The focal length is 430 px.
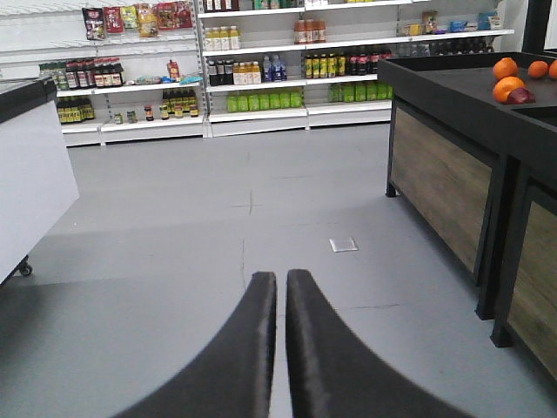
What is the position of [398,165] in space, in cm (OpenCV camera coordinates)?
(62.8, -15.9, 224.0)

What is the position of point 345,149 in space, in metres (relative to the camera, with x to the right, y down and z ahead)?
(0.529, -0.356, 3.317)

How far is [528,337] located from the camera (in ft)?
3.871

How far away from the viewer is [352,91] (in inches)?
158.51

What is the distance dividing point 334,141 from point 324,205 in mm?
1238

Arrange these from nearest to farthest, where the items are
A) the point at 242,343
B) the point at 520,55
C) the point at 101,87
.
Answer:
the point at 242,343, the point at 520,55, the point at 101,87

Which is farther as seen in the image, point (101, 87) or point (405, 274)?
point (101, 87)

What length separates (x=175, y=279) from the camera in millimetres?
1830

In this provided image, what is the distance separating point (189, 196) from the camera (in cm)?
266.6

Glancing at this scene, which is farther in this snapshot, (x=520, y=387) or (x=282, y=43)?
(x=282, y=43)

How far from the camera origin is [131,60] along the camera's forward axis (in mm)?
3955

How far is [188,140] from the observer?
3.834m

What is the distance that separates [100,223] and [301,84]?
2206 millimetres

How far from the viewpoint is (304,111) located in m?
3.936

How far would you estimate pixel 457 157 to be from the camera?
5.078 ft

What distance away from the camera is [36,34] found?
3.843 m

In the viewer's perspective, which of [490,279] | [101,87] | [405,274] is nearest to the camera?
[490,279]

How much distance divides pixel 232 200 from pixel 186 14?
6.967 feet

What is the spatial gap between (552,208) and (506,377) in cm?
53.2

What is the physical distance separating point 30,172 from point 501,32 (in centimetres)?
378.9

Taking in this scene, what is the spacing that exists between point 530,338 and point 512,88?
0.771m

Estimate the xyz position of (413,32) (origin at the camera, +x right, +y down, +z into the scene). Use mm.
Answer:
(1220, -1457, 3872)

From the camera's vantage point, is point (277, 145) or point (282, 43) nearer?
point (277, 145)
